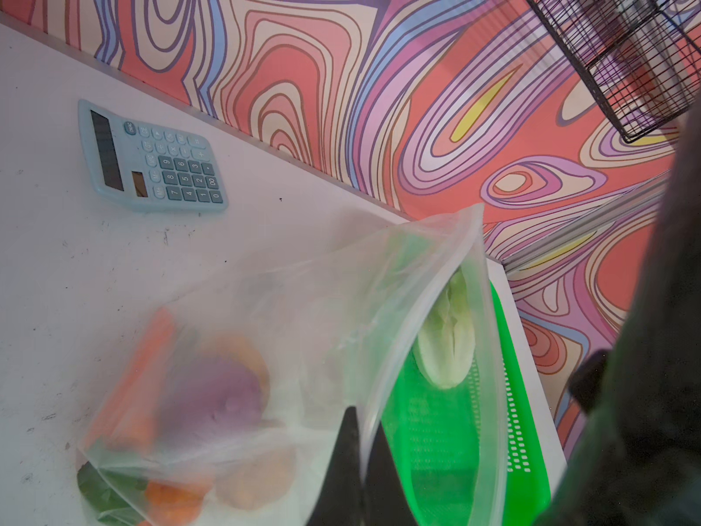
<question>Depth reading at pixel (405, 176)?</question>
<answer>0.623 m</answer>
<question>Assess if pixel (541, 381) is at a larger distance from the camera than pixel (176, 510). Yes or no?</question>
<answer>Yes</answer>
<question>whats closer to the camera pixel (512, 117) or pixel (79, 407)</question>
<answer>Pixel (79, 407)</answer>
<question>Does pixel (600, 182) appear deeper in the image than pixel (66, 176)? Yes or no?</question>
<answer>Yes</answer>
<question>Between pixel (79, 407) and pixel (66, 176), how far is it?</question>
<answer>0.228 m</answer>
